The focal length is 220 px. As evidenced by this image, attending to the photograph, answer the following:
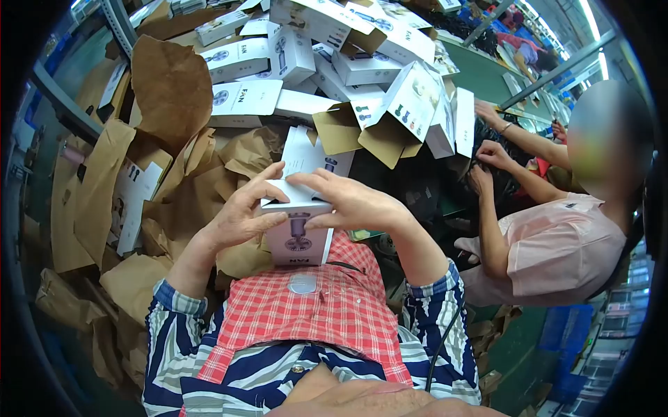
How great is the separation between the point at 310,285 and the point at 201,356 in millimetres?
195

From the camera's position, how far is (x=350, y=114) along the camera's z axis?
1.427ft

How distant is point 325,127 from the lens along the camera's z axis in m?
0.411

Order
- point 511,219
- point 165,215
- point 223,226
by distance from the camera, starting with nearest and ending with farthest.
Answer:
point 223,226, point 165,215, point 511,219

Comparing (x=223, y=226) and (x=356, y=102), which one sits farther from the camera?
(x=356, y=102)

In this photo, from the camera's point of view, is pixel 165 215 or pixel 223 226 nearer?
pixel 223 226

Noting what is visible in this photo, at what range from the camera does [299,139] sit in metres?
0.465

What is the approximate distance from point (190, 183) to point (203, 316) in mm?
279

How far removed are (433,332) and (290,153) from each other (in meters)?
0.430

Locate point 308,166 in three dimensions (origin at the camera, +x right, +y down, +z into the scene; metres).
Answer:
(-0.058, -0.091, 0.474)

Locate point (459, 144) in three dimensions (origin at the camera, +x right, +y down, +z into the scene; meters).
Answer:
(0.303, -0.150, 0.440)

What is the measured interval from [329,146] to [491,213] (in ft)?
1.447

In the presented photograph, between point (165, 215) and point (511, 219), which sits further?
point (511, 219)

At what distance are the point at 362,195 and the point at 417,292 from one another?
194 mm

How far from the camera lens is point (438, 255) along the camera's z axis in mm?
291

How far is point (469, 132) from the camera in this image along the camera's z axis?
17.52 inches

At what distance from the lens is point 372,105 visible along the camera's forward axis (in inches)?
15.81

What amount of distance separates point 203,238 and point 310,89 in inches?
16.97

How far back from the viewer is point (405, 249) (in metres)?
0.297

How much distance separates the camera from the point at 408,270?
0.321 metres

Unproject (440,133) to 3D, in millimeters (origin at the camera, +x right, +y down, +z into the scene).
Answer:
(230, -160, 406)

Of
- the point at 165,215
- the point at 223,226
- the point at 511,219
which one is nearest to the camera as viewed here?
the point at 223,226

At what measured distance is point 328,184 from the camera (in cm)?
27.4
